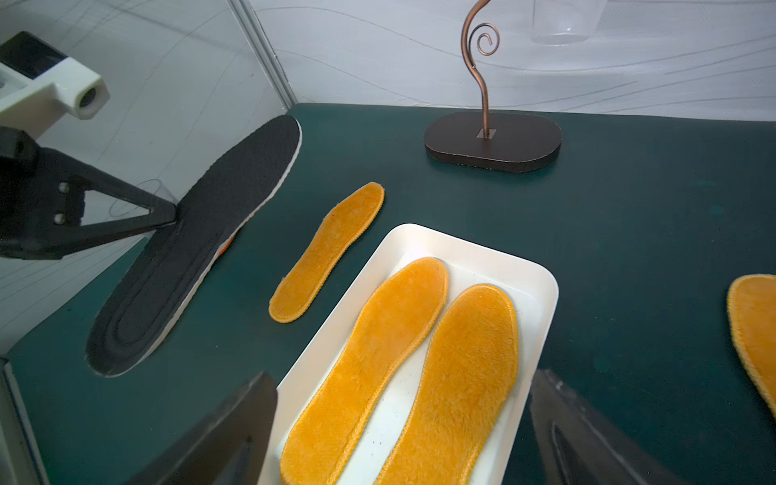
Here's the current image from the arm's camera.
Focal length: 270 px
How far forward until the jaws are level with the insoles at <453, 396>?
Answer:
3.8 inches
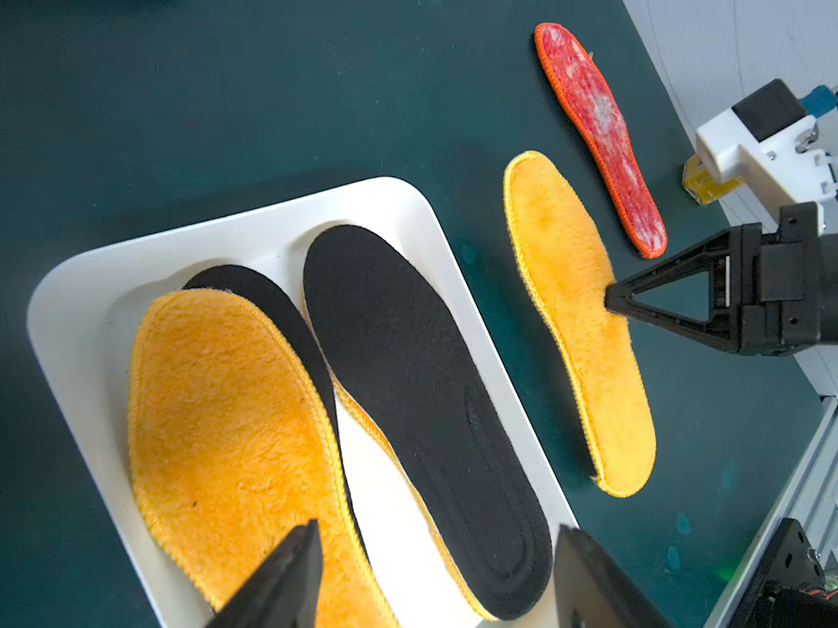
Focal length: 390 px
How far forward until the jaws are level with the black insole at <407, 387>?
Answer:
4.6 inches
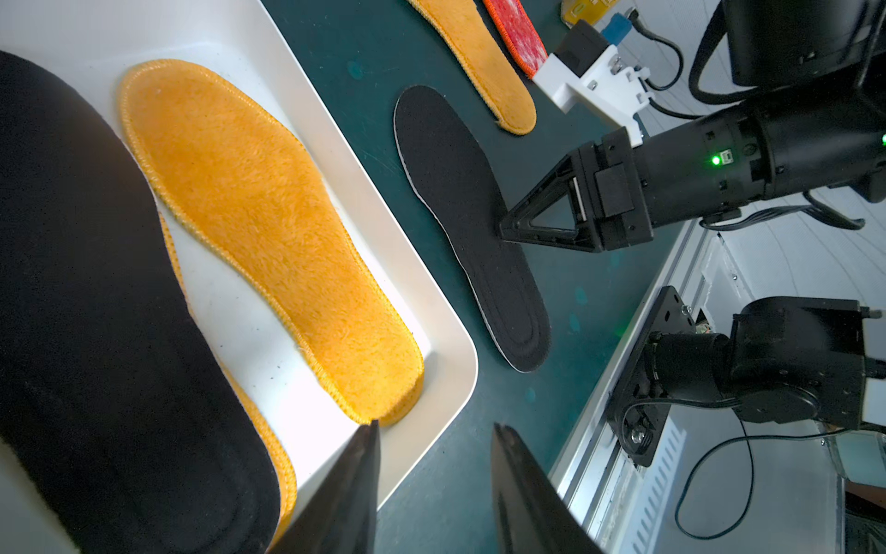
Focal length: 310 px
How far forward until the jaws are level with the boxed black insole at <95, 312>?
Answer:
1.8 inches
